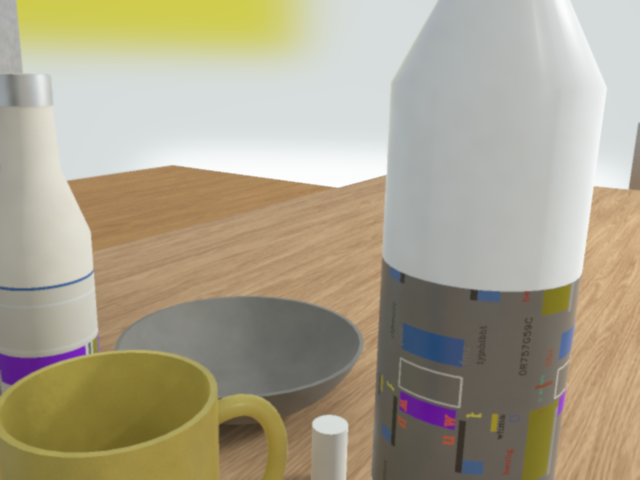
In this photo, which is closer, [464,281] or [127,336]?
[464,281]

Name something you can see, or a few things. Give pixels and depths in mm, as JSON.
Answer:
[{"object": "cylinder", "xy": [329, 448], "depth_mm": 363}]

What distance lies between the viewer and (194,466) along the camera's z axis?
10.01 inches

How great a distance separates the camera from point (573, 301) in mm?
268

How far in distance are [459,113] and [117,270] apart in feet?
1.991

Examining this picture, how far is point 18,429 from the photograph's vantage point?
0.911ft

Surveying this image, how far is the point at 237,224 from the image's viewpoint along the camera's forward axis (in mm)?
999

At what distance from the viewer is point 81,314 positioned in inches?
15.02

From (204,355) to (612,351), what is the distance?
35.8 cm

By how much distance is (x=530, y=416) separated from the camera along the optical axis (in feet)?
0.878

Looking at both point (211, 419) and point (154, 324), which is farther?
point (154, 324)

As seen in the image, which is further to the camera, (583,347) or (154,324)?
(583,347)

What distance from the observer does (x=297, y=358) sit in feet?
1.701

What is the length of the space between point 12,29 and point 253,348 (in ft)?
15.793

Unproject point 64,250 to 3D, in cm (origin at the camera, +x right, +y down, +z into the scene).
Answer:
(-14.6, 0.6, 36.4)

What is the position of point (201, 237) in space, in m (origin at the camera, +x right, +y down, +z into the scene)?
(-0.170, -0.004, 0.919)

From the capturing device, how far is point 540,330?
25.8 centimetres

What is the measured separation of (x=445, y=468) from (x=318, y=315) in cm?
26.5
